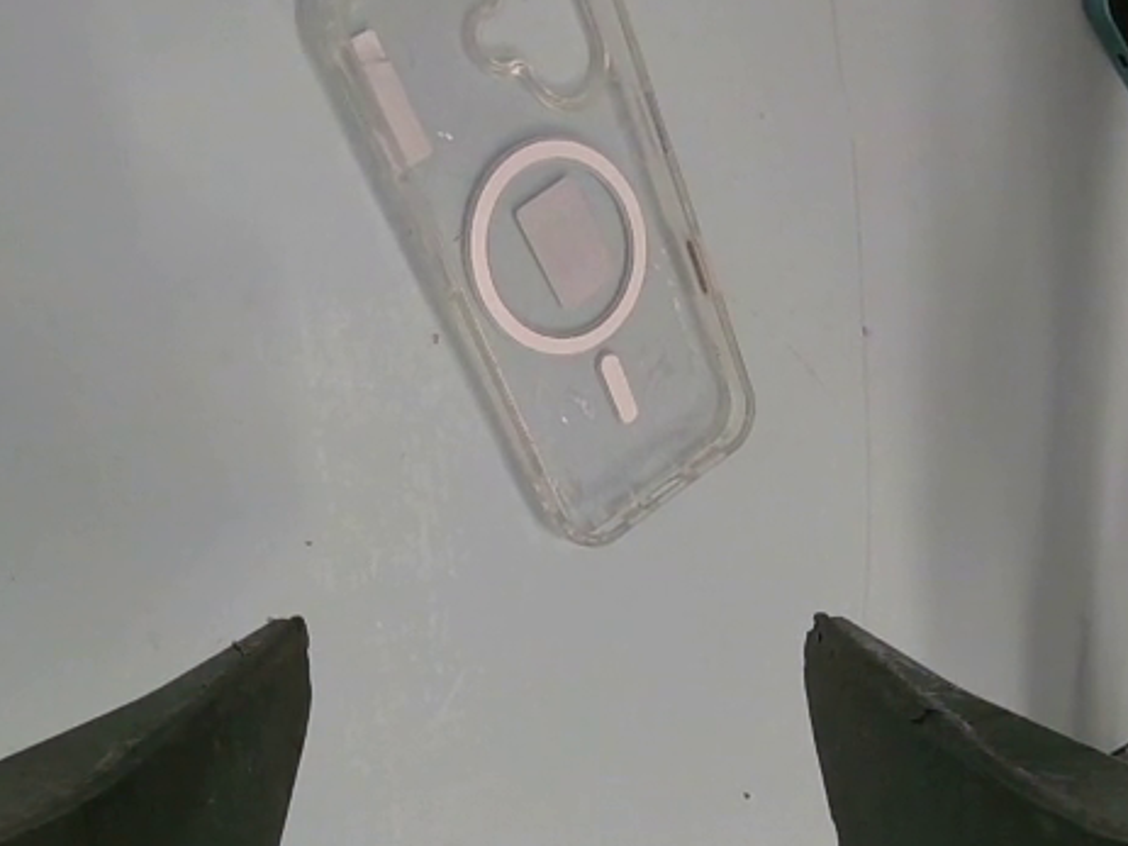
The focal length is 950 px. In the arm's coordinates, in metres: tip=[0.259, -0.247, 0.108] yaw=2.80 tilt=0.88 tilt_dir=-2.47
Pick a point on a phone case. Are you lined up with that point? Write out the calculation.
Phone case: pixel (529, 186)
Spot straight below the gripper: (340, 544)
Gap right in the image ~ 0.054 m
Gap up in the image ~ 0.088 m
Image right, in the arm's axes = (cos(yaw), sin(yaw)) = (cos(2.80), sin(2.80)) = (-0.942, 0.335)
Image up, in the arm's axes = (-sin(yaw), cos(yaw)) = (-0.335, -0.942)
Move = gap right * image right + gap up * image up = 0.054 * (-0.942, 0.335) + 0.088 * (-0.335, -0.942) = (-0.080, -0.065) m
Goal = tip + move = (0.259, -0.247) + (-0.080, -0.065) = (0.179, -0.312) m
Distance to move = sqrt((-0.080)**2 + (-0.065)**2) = 0.103 m
Lined up (within 0.02 m)? 0.103 >= 0.02, so no
